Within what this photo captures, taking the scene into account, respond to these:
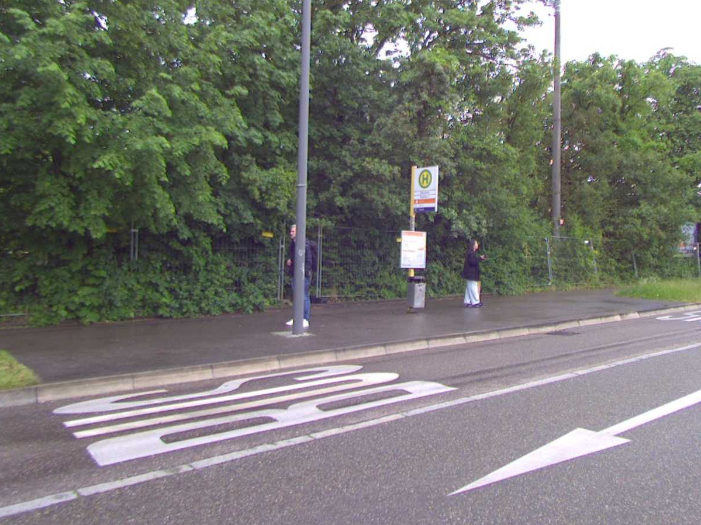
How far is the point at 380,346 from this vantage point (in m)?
9.43

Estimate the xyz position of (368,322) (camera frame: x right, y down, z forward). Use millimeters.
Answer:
(375, 1153, 11634)

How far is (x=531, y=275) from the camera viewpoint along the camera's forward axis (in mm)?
21587

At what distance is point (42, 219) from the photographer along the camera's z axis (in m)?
10.0

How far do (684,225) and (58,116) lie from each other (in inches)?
1159

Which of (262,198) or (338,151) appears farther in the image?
(338,151)

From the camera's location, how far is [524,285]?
66.6ft

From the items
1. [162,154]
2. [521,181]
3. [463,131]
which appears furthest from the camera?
[521,181]

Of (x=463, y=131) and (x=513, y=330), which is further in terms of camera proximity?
(x=463, y=131)

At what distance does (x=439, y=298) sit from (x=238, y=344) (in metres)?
9.45

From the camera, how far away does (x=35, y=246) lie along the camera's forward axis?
11148mm

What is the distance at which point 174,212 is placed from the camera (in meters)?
11.6

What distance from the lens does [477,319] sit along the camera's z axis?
12125 millimetres

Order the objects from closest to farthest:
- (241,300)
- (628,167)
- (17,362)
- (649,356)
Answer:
(17,362) < (649,356) < (241,300) < (628,167)

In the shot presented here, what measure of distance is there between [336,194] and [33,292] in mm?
7009

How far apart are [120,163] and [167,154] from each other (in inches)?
41.4

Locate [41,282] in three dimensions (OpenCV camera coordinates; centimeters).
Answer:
(-571, 36, 1109)

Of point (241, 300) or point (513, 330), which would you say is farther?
point (241, 300)

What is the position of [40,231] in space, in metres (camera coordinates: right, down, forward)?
(-5.80, -0.56, 11.24)

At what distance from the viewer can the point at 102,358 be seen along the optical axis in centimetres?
784

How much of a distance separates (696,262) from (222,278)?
28781 mm

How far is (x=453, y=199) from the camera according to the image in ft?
56.8

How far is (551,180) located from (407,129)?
43.6 ft
